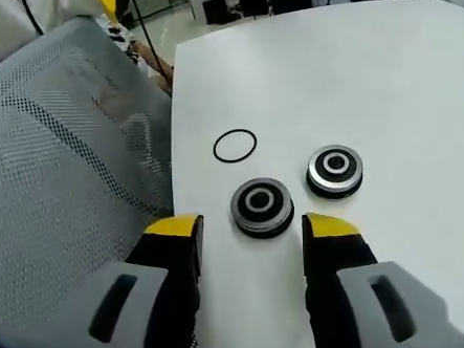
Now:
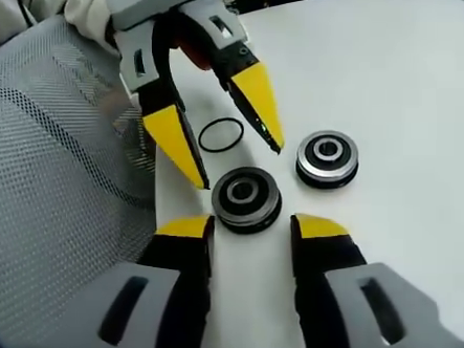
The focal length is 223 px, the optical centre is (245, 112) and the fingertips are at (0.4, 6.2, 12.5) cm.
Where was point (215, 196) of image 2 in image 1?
[234, 205]
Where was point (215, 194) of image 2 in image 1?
[234, 203]
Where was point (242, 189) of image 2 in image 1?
[259, 198]
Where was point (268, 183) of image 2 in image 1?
[282, 193]
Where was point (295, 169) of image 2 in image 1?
[306, 180]
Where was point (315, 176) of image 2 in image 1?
[324, 187]
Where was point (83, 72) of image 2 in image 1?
[93, 75]
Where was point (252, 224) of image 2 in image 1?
[268, 230]
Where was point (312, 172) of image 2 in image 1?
[321, 183]
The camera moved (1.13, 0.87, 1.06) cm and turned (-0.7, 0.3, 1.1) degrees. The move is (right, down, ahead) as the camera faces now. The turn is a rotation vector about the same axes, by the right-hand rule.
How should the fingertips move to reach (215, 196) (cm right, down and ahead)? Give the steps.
Match in image 1: (234, 205)
Lens distortion: small
Corrected for the turn = (234, 205) rotated by (0.7, -0.3, -1.1) degrees = (235, 202)
Parallax in x = 235 − 215 = 20 px
Pixels from centre = 235 − 245 = -10 px
Depth = (focal length × move right − pixels from centre × move ahead) / parallax = (223 × 1.13 − (-10) × 1.06) / 20 = (251.99 − (-10.6)) / 20 = 262.59 / 20 = 13.1 cm
Right of the camera ≈ -1.9 cm
Down from the camera ≈ 5.3 cm
Offset = (right, down, depth) − fingertips = (-1.9, 5.3, 13.1) − (0.4, 6.2, 12.5) = (-2.3, -0.9, 0.6) cm
If I closed now, would that point be between the fingertips? maybe
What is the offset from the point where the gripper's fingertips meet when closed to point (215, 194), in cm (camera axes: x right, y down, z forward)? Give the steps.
Match in image 1: (234, 203)
Lens distortion: small
Corrected for the turn = (234, 203) rotated by (0.7, -0.3, -1.1) degrees = (235, 200)
Parallax in x = 235 − 215 = 20 px
Pixels from centre = 235 − 245 = -10 px
Depth = (focal length × move right − pixels from centre × move ahead) / parallax = (223 × 1.13 − (-10) × 1.06) / 20 = (251.99 − (-10.6)) / 20 = 262.59 / 20 = 13.1 cm
Right of the camera ≈ -1.9 cm
Down from the camera ≈ 5.1 cm
Offset = (right, down, depth) − fingertips = (-1.9, 5.1, 13.1) − (0.4, 6.2, 12.5) = (-2.3, -1.1, 0.6) cm
If I closed now, would that point be between the fingertips? maybe
